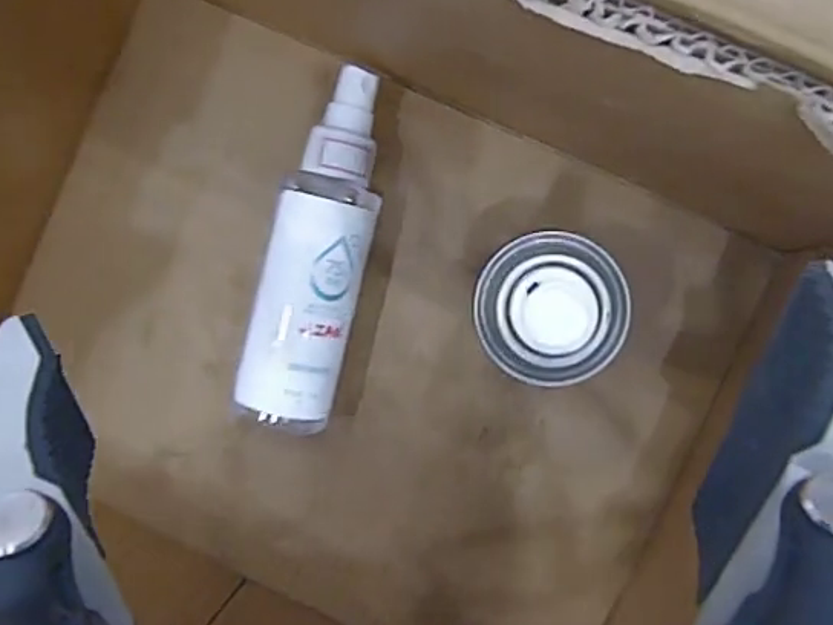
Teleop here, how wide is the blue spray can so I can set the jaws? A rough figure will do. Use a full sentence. For the blue spray can, the width is 6 cm.
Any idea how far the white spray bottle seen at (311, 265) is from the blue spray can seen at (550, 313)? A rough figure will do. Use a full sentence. Between the white spray bottle and the blue spray can, the distance is 9 cm.
